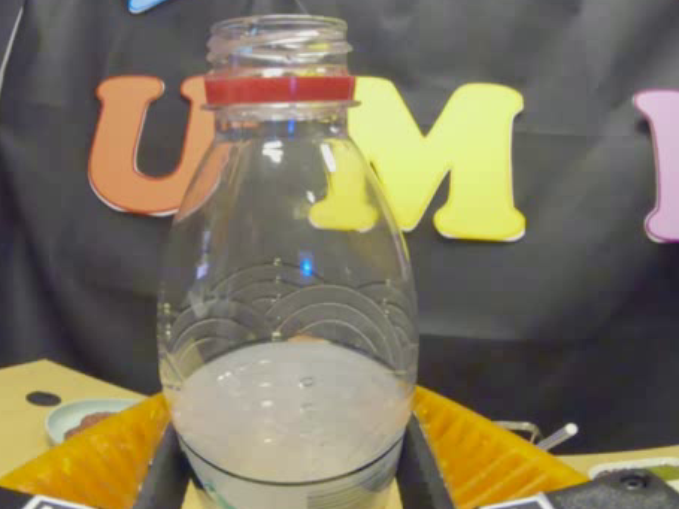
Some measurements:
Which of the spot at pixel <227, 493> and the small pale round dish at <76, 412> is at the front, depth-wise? The spot at pixel <227, 493>, by the look of it.
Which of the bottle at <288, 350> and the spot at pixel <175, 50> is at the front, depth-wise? The bottle at <288, 350>, by the look of it.
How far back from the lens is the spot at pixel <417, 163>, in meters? 0.741 meters.
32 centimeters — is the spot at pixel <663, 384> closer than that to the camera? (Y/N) N.
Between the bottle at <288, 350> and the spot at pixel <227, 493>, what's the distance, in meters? About 0.048 meters apart.
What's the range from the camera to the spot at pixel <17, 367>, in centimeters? 68.9 centimeters or so.
